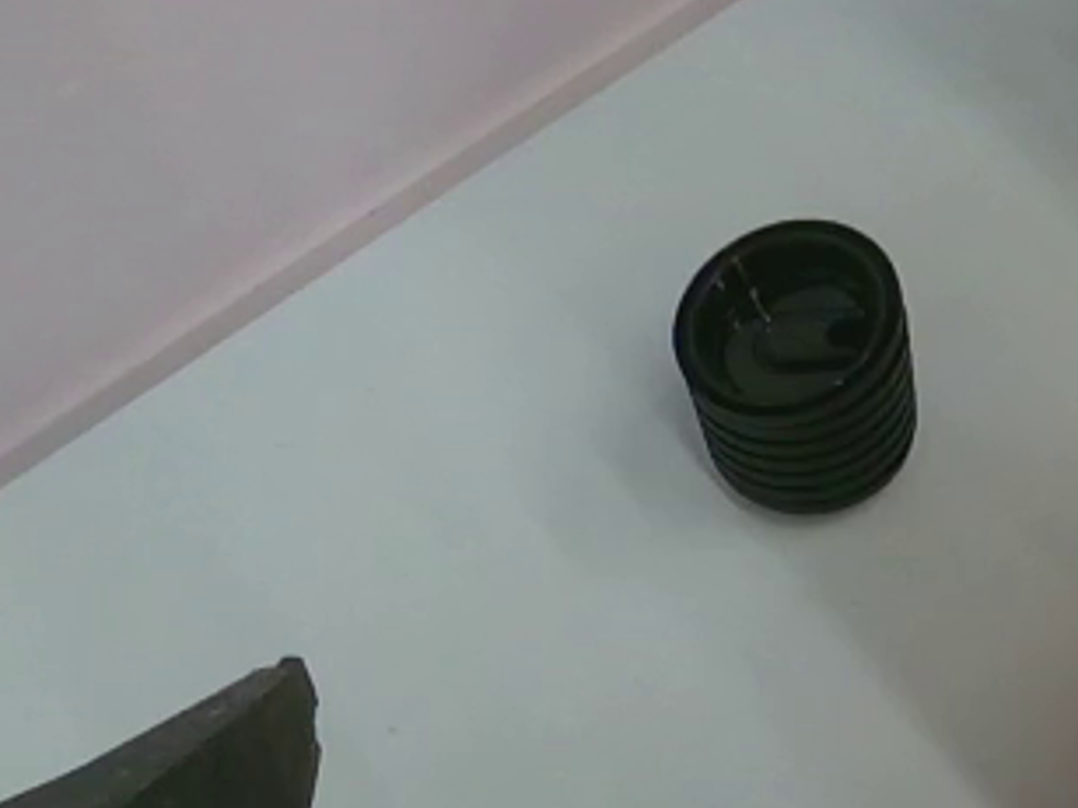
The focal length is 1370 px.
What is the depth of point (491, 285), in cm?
67.3
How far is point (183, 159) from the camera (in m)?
0.635
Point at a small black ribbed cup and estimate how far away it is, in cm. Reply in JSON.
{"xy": [792, 337], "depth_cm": 54.2}
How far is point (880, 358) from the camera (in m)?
0.511
